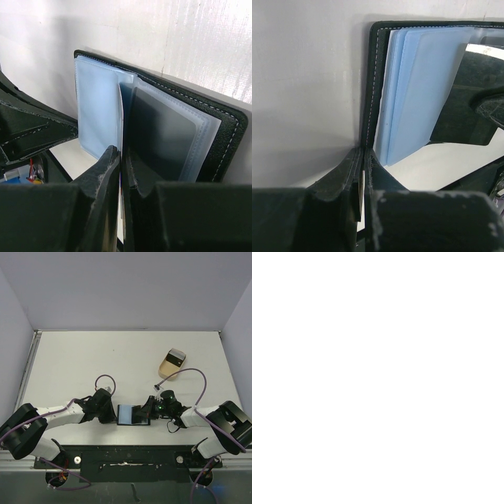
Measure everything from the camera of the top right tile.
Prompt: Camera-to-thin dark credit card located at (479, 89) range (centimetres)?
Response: 15.4

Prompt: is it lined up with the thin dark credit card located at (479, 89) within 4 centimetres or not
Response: nope

